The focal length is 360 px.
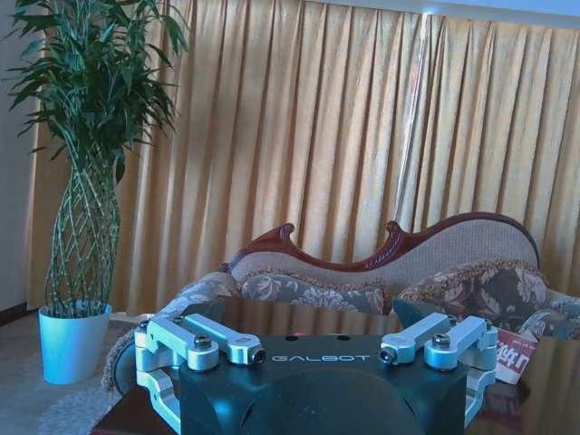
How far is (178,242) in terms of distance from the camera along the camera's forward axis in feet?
8.167

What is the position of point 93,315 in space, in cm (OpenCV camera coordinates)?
(-103.2, 48.7, 184.7)

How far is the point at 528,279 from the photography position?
5.348 feet

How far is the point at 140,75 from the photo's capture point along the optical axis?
1.778m

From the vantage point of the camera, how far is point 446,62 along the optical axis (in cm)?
240.2

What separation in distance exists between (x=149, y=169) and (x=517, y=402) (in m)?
2.441

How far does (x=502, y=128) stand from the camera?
7.965 feet

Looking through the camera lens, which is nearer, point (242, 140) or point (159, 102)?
point (159, 102)

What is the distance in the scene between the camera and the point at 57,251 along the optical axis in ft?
5.659

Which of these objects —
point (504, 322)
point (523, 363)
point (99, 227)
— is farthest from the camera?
point (99, 227)

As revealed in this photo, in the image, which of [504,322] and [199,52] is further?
[199,52]

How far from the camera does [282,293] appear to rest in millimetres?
1642

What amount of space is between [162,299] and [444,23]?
2.707 metres

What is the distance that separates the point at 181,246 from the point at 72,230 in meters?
0.851

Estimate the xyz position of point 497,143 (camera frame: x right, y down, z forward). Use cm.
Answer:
(141.0, -54.2, 243.5)

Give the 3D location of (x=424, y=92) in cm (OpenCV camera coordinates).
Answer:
(89.6, -87.5, 239.5)

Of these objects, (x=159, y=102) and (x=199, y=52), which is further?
(x=199, y=52)

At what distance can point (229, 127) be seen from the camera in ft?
8.006

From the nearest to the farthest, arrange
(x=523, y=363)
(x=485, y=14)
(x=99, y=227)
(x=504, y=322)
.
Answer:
(x=523, y=363) → (x=504, y=322) → (x=99, y=227) → (x=485, y=14)

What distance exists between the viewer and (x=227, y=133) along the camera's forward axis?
244.4 centimetres

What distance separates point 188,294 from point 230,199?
1103mm

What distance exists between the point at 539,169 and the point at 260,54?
2058 millimetres

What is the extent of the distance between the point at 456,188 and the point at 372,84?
35.98 inches
